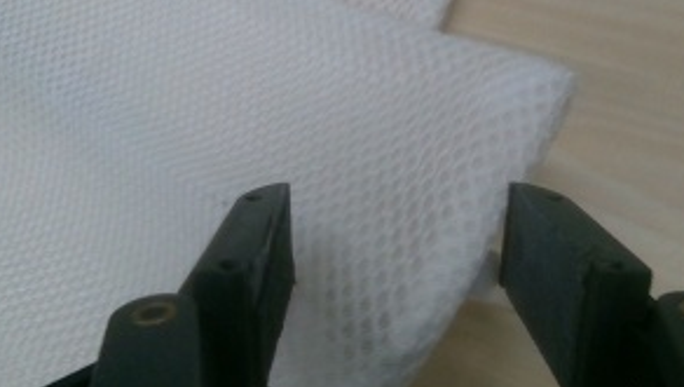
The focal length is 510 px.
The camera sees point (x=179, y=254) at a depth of 6 in.
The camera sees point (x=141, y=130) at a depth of 7 in.
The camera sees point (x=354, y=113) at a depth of 6 in.
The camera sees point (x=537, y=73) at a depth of 5 in.
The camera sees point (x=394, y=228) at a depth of 5 in.
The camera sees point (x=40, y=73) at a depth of 7 in.
